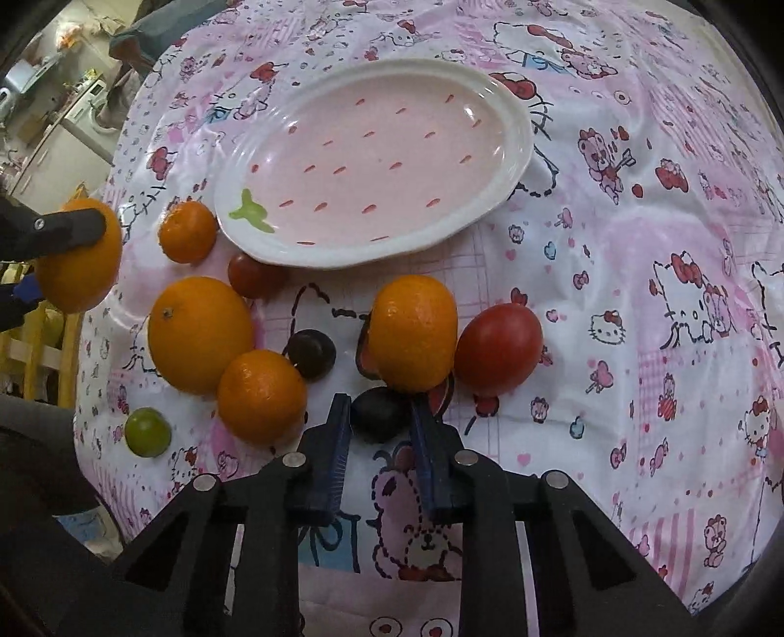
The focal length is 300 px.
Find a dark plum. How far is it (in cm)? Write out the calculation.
Pixel: (376, 414)
Edges: (380, 386), (380, 443)
Apparent size = 443 - 386 = 57 px
True size ≈ 2.3 cm
Distance = focal length * true size / apparent size = 300 * 2.3 / 57 = 12.1 cm
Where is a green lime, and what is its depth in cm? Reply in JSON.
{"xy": [146, 431], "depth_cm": 13.1}
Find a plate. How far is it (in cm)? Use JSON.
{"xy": [372, 162], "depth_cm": 17.5}
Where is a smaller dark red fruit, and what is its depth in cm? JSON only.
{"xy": [255, 275], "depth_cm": 14.8}
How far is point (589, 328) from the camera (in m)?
0.108
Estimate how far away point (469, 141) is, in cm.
15.8
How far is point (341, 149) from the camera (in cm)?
18.5
